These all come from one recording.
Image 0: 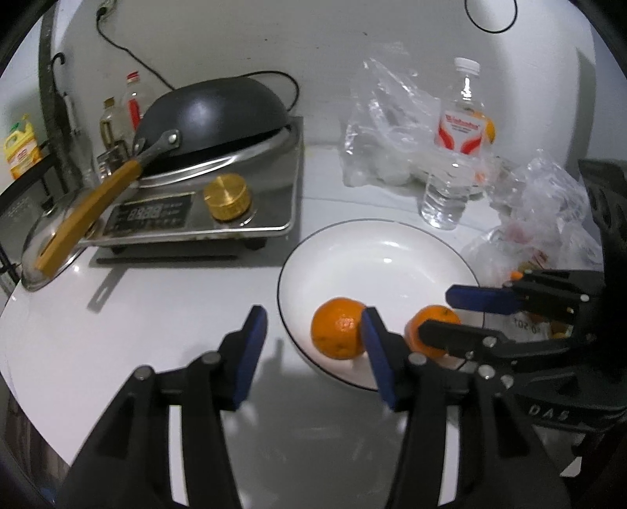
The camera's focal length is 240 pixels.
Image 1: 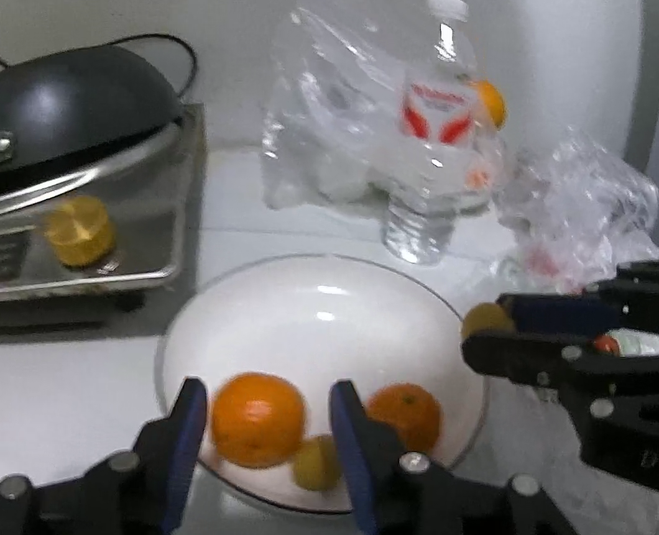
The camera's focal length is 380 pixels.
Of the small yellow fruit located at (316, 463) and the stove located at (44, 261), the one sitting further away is the stove.
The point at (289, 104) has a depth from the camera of 34.9 cm.
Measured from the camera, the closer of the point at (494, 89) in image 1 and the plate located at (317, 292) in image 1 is the plate located at (317, 292) in image 1.
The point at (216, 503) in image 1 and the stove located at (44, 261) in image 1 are 17.1 cm apart.
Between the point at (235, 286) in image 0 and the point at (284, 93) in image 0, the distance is 48.3 cm.
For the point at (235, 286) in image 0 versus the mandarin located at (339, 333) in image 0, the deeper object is the point at (235, 286) in image 0.
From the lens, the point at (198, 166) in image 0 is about 24.4 cm away.
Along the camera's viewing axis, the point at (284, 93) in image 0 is 48.1 cm out.
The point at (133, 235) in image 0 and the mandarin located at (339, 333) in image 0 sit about 22.2 cm from each other.
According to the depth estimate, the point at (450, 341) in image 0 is 11.2 cm from the camera.
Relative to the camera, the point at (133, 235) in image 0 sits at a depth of 20.0 cm.
